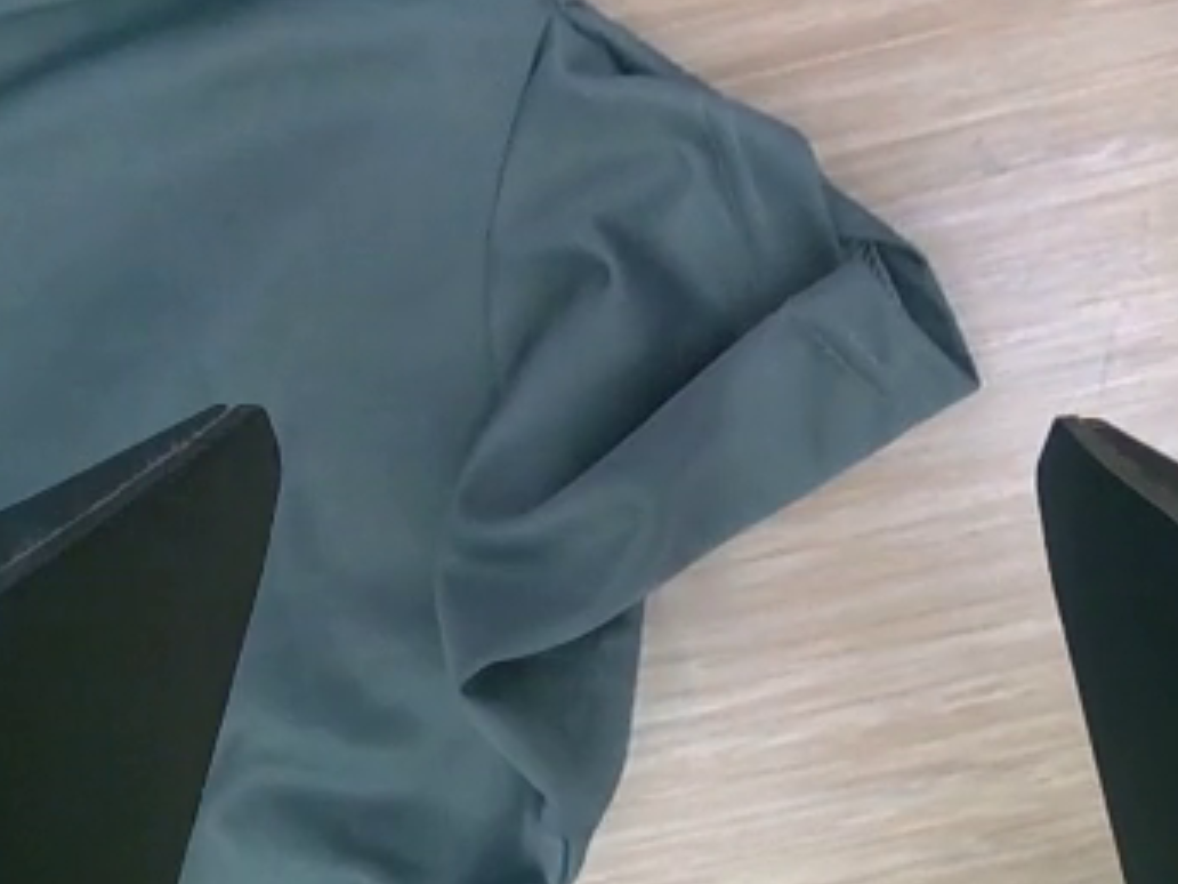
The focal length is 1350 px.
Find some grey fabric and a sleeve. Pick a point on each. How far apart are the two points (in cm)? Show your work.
Grey fabric: pixel (46, 97), depth ≈ 30.8 cm
Sleeve: pixel (717, 330), depth ≈ 29.8 cm
Offset across the image ≈ 16.3 cm
Depth offset = 30.8 - 29.8 = 1.0 cm
Total distance = sqrt(offset across the image^2 + depth offset^2) = sqrt(16.3^2 + 1.0^2) = 16.3 cm
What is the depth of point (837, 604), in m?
0.31
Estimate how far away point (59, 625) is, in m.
0.10
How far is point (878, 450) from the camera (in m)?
0.31
